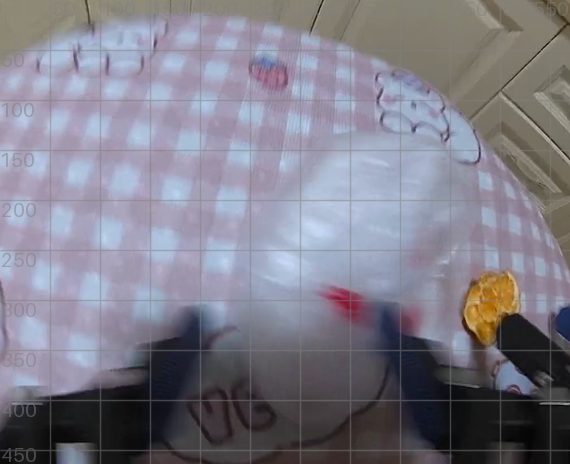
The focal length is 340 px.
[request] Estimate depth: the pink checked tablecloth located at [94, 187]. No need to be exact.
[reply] About 121 millimeters.
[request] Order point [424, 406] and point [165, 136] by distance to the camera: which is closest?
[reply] Point [424, 406].
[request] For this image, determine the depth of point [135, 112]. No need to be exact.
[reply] About 136 millimeters.
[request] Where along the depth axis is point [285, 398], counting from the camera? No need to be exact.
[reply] About 114 millimeters.
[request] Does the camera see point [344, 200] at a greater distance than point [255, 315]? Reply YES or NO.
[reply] NO.
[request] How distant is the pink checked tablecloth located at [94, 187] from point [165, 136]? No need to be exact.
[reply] About 38 millimeters.
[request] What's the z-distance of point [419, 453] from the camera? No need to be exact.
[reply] About 116 millimeters.
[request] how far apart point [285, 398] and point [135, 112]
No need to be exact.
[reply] About 134 millimeters.
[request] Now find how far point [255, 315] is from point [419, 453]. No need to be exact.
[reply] About 96 millimeters.
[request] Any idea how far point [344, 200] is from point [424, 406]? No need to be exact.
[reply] About 63 millimeters.
